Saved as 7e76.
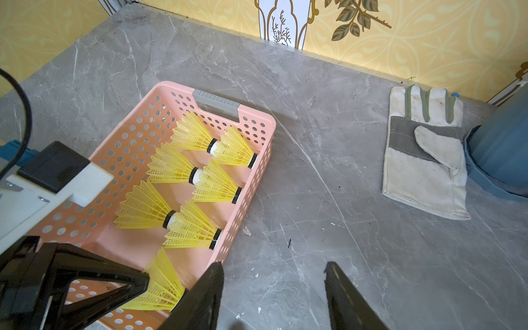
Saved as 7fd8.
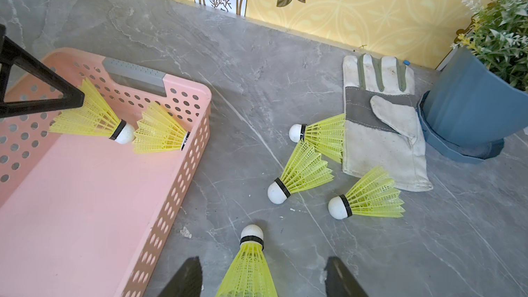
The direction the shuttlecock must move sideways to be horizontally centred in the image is left.
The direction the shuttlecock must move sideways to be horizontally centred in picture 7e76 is right.
